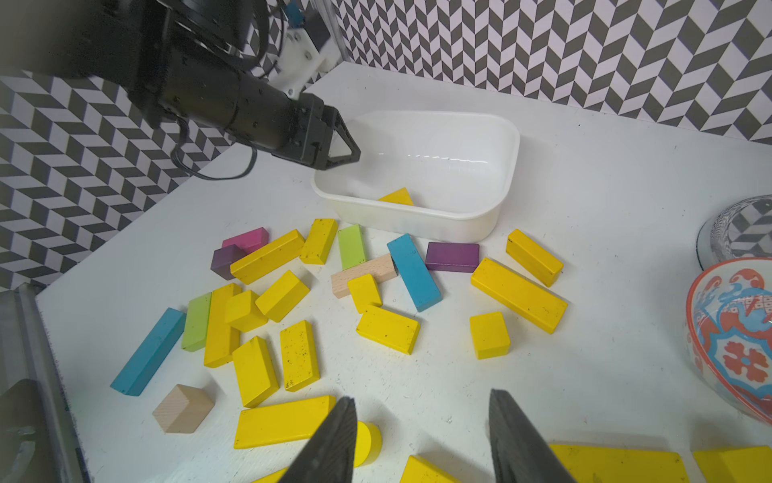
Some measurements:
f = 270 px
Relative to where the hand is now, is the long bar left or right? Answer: Right
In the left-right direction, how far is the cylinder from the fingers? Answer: 30 mm to the left
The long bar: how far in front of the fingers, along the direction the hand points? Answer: Roughly 161 mm
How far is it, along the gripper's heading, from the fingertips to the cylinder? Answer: Roughly 67 mm
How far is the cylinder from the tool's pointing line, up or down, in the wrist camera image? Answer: 137 mm down
